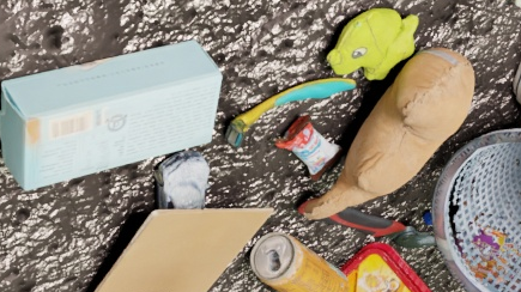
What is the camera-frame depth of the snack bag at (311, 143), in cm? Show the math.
Edges: (290, 124), (331, 164)
True span parallel to the image plane ≈ 5.6 cm
Apparent span = √((331 − 290)² + (164 − 124)²) = 57 px
Focal length ≈ 1100 px
Depth = focal length × true span ÷ apparent span = 1100 × 5.6 ÷ 57 = 108.1 cm
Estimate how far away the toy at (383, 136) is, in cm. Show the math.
Edges: (446, 48), (320, 219)
True span parallel to the image plane ≈ 21.3 cm
Apparent span = √((446 − 320)² + (219 − 48)²) = 212 px
Depth = focal length × true span ÷ apparent span = 1100 × 21.3 ÷ 212 = 110.5 cm
